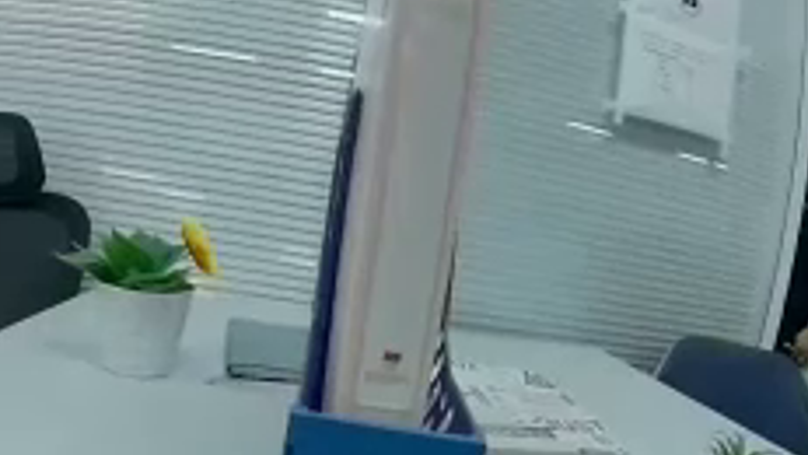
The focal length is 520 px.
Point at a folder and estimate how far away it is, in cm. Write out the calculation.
Location: (428, 127)
Endpoints: (353, 173), (463, 190)
Apparent size = √((463 - 353)² + (190 - 173)²) = 111 px
Real size ≈ 4.3 cm
Distance from the camera = focal length · real size / apparent size = 520 · 4.3 / 111 = 20.1 cm
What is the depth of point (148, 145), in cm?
92.0
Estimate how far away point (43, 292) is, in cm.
78.7
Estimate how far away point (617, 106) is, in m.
1.014
